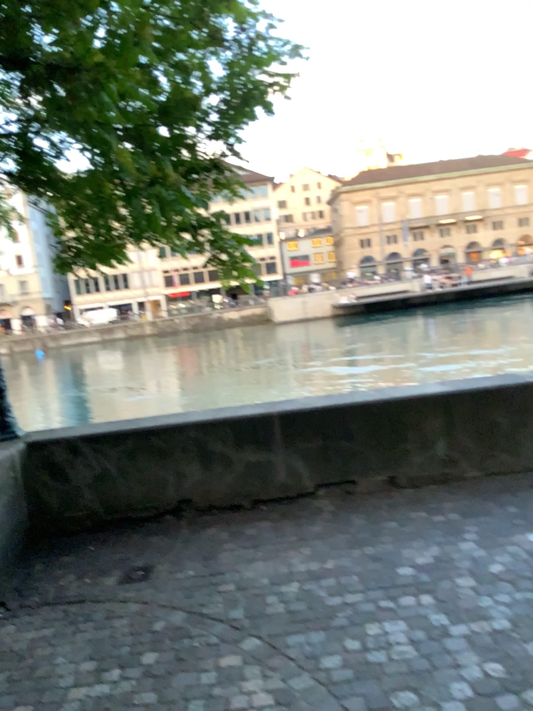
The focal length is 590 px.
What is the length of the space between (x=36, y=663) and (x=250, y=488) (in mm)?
1985

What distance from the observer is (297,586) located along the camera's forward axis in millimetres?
3193

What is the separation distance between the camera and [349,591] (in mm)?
3045

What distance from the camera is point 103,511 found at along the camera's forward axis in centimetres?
455

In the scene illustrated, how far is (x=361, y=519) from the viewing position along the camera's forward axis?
4012 millimetres

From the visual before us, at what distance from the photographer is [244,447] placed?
4.44m

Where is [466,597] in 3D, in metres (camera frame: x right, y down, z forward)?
(0.97, 1.20, 2.83)

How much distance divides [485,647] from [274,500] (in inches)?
87.6

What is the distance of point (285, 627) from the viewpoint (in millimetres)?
2795

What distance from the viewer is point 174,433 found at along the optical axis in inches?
175

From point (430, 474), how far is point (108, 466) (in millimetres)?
2444

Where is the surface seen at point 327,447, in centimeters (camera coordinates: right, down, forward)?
(47, 75, 441)

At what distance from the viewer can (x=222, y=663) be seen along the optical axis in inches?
102

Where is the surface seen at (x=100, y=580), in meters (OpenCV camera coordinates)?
(-1.04, 1.46, 3.67)

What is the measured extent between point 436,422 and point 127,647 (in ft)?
8.60

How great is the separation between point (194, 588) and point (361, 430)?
1707mm

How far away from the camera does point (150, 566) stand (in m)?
3.76
